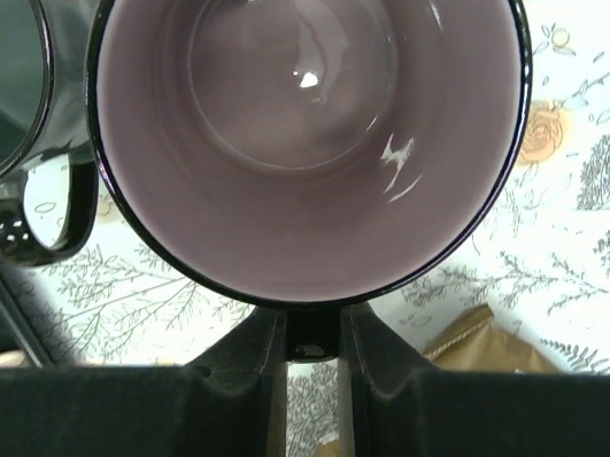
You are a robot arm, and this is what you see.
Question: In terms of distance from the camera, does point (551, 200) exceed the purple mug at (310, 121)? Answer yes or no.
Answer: yes

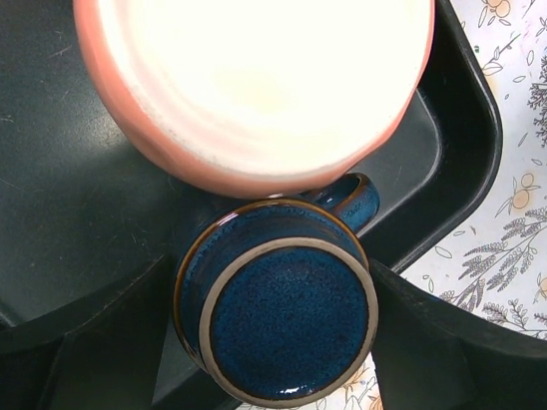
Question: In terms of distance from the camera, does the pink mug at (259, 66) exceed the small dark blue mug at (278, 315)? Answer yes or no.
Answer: no

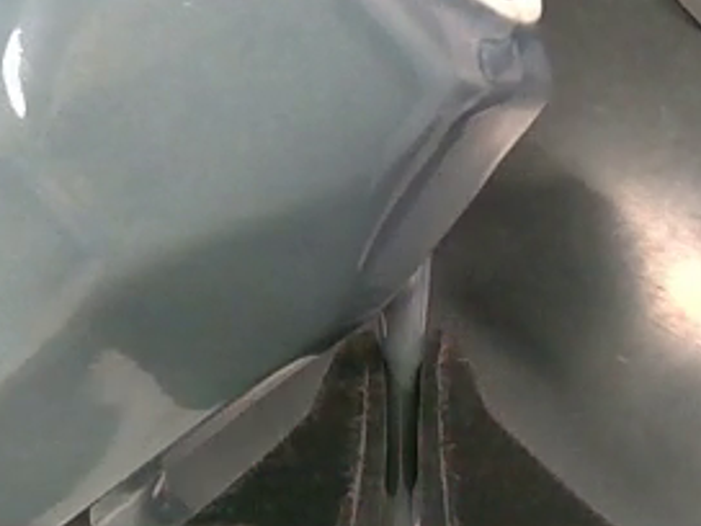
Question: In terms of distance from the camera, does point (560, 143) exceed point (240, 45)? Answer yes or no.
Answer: yes

